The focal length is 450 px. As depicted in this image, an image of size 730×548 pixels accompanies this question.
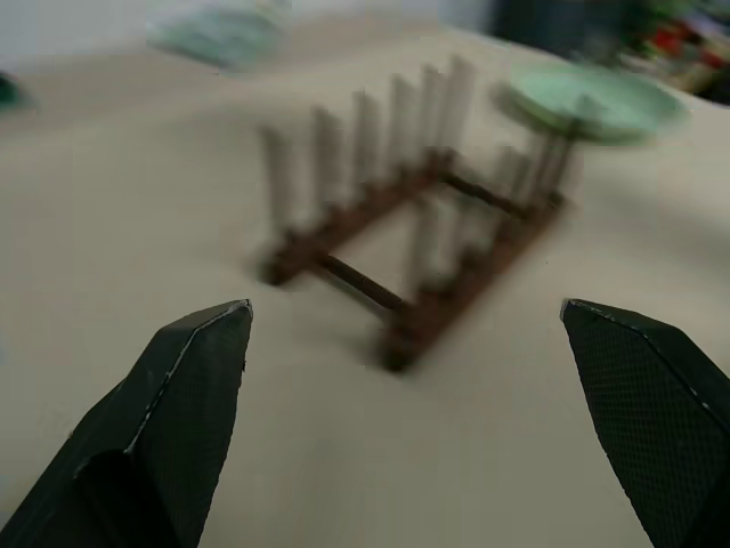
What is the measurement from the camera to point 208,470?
7.5cm

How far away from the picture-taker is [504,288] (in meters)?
0.29

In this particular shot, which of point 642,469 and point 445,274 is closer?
point 642,469

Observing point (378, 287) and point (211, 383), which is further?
point (378, 287)

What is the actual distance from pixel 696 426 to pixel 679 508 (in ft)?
0.04

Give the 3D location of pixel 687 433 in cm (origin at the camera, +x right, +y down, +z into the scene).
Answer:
(4.6, 2.2, 6.3)

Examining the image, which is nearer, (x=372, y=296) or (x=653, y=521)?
(x=653, y=521)

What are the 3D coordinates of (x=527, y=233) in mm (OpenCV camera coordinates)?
(114, -30, 318)

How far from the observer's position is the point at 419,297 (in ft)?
0.84

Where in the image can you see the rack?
[412,227]

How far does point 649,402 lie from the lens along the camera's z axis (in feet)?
0.23

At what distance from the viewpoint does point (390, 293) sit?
0.874 ft

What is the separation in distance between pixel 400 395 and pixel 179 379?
0.17 metres

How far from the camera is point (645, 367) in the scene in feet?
0.24

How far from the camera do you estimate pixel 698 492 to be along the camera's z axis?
61mm

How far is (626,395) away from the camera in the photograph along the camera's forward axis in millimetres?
78

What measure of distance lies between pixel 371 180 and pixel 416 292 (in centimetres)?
13.1
